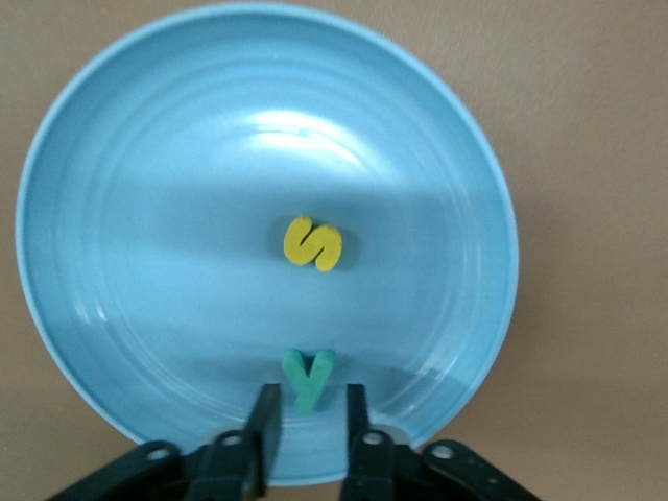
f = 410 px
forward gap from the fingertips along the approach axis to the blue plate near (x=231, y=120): 0.8 centimetres
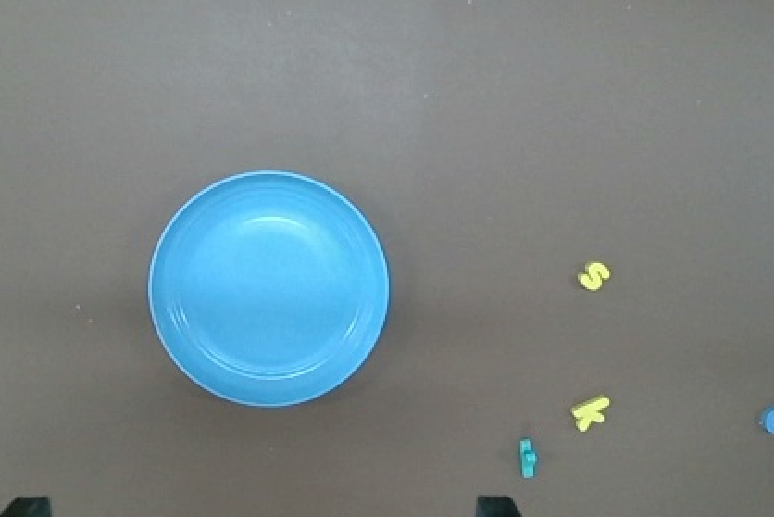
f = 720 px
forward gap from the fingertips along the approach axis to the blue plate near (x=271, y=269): 44.6 centimetres
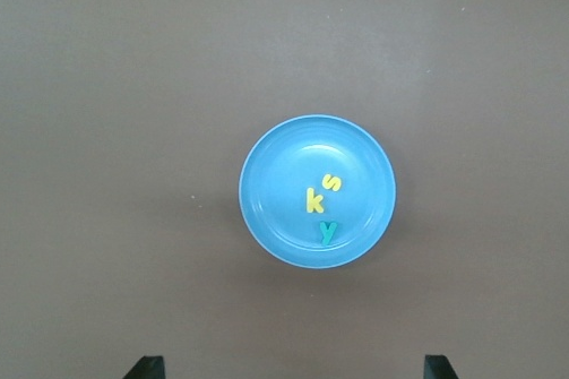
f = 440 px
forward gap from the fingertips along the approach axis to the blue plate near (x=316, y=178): 41.2 centimetres
